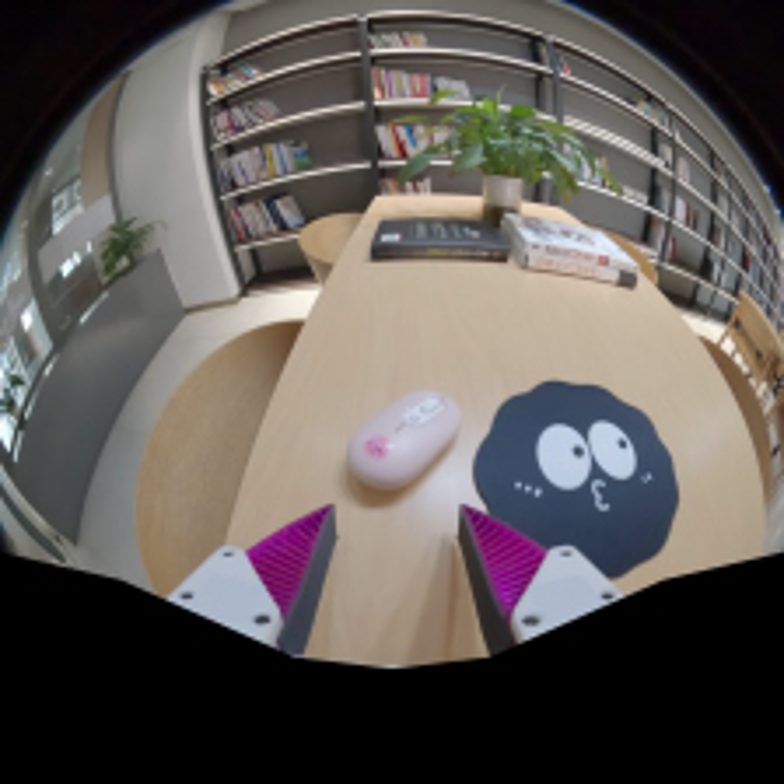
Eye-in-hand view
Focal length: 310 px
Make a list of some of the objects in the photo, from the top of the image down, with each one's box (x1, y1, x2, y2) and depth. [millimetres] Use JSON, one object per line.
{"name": "wooden chair", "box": [298, 214, 364, 284], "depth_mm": 841}
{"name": "white book", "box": [504, 214, 637, 273], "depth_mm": 453}
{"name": "black book", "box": [371, 217, 511, 262], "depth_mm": 509}
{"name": "white book", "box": [511, 231, 637, 287], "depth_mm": 459}
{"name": "wooden chair", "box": [136, 322, 301, 595], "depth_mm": 364}
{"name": "black mouse pad", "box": [472, 382, 679, 578], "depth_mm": 221}
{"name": "pink computer mouse", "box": [350, 392, 462, 490], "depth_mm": 220}

